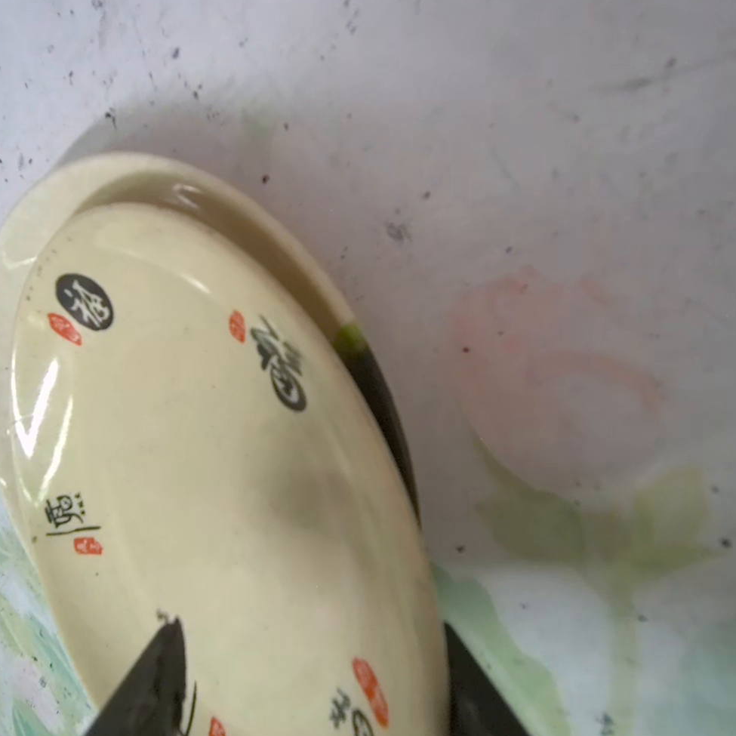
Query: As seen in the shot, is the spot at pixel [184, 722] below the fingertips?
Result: Yes.
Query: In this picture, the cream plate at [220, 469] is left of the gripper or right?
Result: Left.
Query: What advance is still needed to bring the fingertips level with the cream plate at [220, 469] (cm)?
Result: Around 3.9 cm.
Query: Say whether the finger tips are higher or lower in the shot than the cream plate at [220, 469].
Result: Lower.
